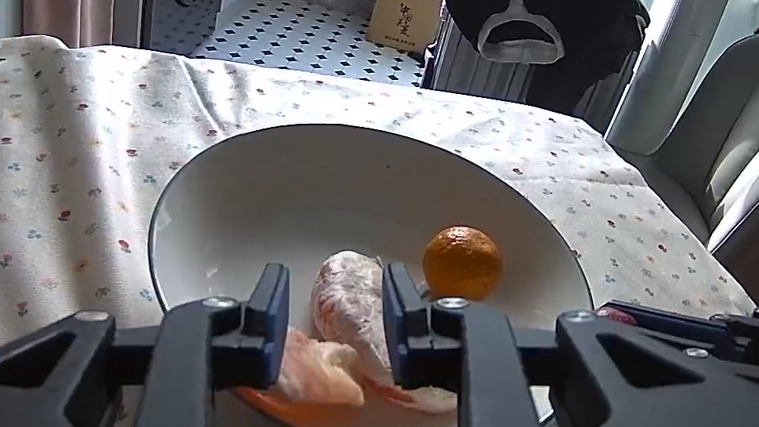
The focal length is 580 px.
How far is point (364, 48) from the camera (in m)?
2.44
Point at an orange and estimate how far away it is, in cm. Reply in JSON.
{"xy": [460, 261], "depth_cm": 26.8}
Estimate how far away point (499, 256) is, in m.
0.28
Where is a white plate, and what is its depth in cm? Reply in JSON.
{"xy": [286, 194], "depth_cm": 31.0}
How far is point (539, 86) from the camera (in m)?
1.20
